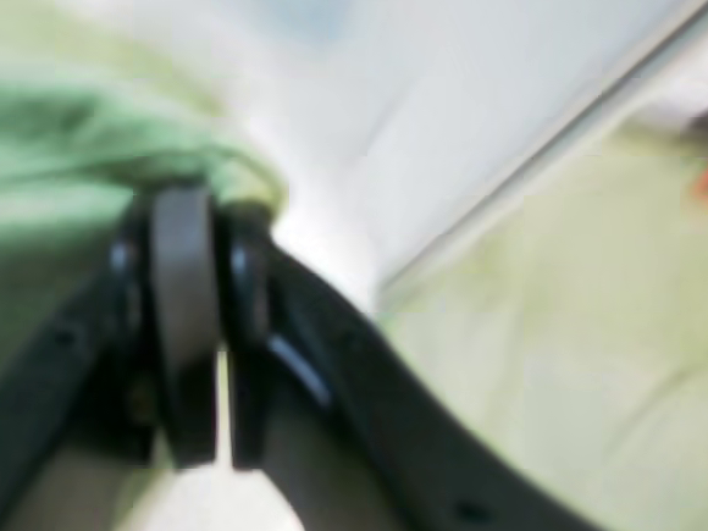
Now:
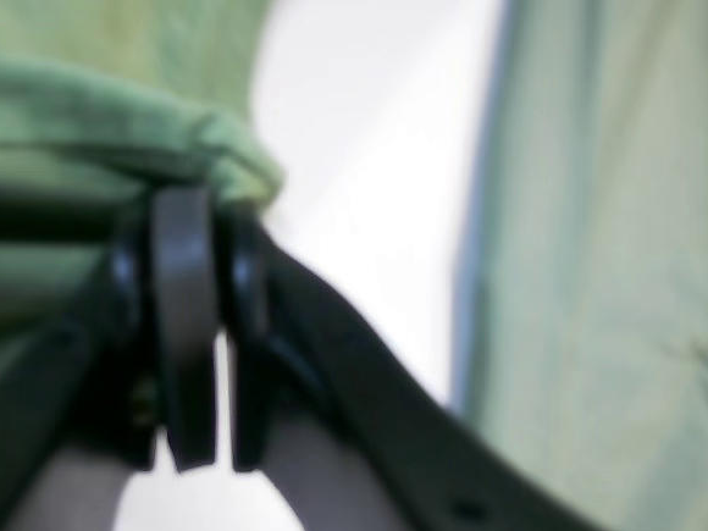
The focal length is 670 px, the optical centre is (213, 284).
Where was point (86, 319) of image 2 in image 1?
on the gripper
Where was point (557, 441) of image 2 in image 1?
out of view
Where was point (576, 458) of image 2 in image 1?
out of view
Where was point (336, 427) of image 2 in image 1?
on the gripper
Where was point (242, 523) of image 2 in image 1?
out of view
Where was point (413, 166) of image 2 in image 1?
out of view
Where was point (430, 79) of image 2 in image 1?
out of view
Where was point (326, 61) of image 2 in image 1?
out of view
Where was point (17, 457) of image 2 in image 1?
on the gripper
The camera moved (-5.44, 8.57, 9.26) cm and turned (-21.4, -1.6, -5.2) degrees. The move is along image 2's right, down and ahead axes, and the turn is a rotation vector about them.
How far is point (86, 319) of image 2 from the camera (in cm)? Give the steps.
In image 1: it moves with the camera, so can't triangulate
Depth by eye ≈ 8.8 cm
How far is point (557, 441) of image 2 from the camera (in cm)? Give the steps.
In image 1: out of view, so can't triangulate
Depth by eye ≈ 27.8 cm
